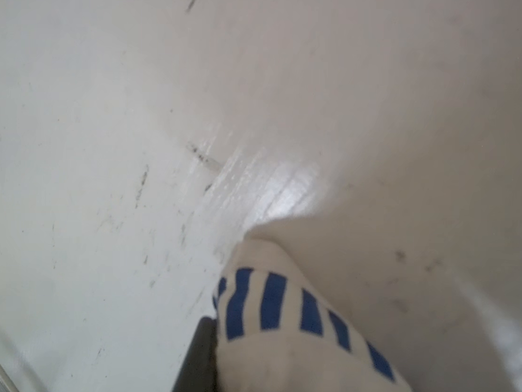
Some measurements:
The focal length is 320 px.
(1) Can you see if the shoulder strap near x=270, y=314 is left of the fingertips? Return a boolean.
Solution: false
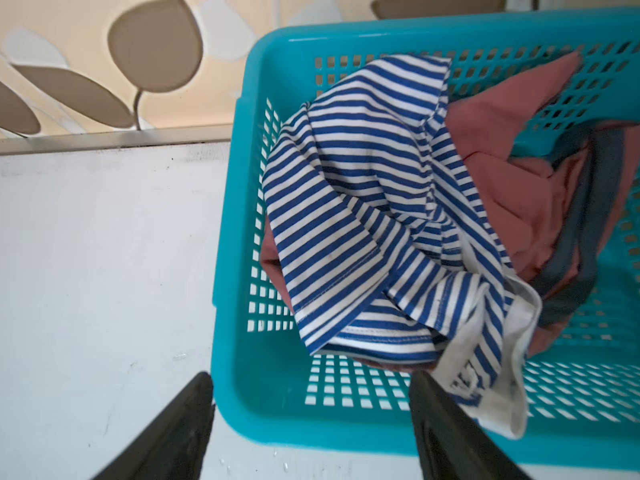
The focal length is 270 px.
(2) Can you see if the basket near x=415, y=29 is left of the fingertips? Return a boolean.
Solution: false
